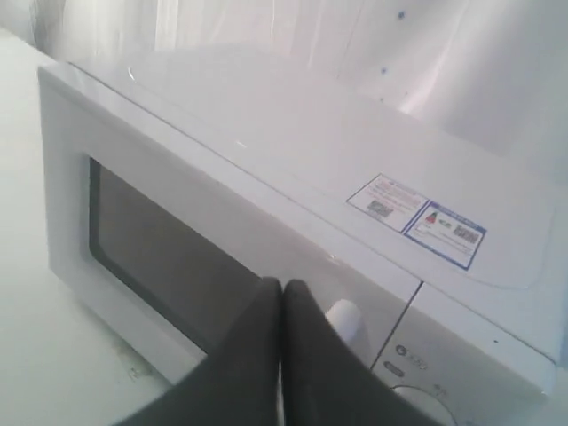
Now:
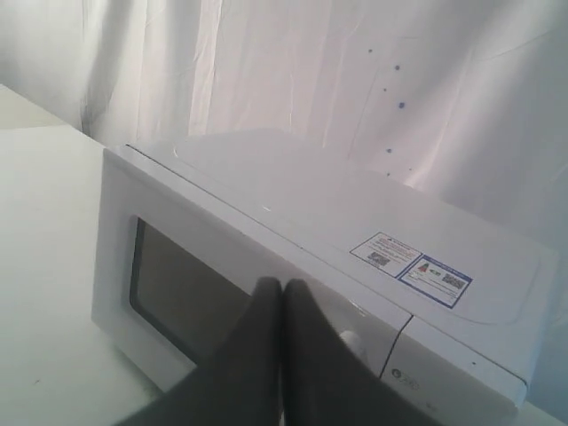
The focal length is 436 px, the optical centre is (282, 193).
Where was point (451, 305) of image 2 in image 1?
[465, 266]
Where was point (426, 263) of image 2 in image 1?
[434, 211]
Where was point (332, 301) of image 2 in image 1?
[326, 265]
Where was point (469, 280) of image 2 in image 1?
[483, 232]
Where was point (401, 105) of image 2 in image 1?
[400, 15]
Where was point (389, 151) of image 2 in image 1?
[383, 71]
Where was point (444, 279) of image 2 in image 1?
[455, 231]
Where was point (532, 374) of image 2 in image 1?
[559, 349]
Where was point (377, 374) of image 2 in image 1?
[378, 349]
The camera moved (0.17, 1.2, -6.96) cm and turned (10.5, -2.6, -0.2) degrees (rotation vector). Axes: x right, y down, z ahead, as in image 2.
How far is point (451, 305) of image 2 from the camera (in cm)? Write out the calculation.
Match in image 1: (465, 266)
Lens distortion: small
With the camera's turn undone = (465, 266) rotated by (-10.5, 2.6, 0.2) degrees = (498, 355)
Disparity in y = 355 − 305 = 50 px
Pixels from centre = 355 − 193 = 162 px
Depth = (focal length × move down − pixels from centre × move ahead) ÷ disparity = (436 × 1.2 − 162 × (-6.96)) ÷ 50 = (523.2 − (-1127.52)) ÷ 50 = 1650.72 ÷ 50 = 33.0 cm
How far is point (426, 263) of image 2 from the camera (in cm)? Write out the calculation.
Match in image 1: (434, 211)
Lens distortion: small
With the camera's turn undone = (434, 211) rotated by (-10.5, 2.6, 0.2) degrees = (461, 294)
Disparity in x = 461 − 426 = 35 px
Pixels from centre = 461 − 282 = 179 px
Depth = (focal length × move right − pixels from centre × move ahead) ÷ disparity = (436 × 0.17 − 179 × (-6.96)) ÷ 35 = (74.12 − (-1245.84)) ÷ 35 = 1319.96 ÷ 35 = 37.7 cm
